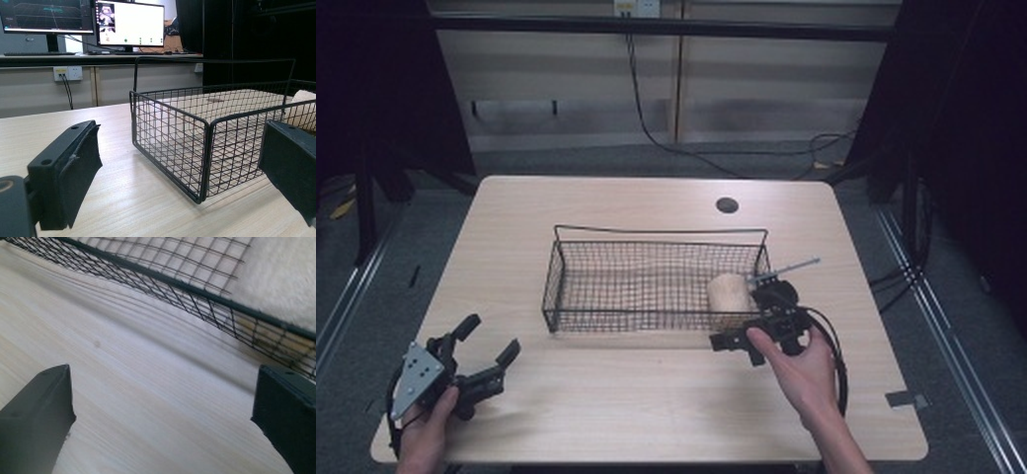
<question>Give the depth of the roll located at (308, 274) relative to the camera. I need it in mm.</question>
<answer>127 mm</answer>
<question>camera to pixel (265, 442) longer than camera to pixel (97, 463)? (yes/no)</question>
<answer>no</answer>
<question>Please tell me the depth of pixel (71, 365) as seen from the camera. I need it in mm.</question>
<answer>225 mm</answer>
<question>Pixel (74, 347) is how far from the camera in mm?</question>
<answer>229 mm</answer>
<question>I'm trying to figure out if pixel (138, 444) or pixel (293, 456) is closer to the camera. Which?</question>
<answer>pixel (293, 456)</answer>
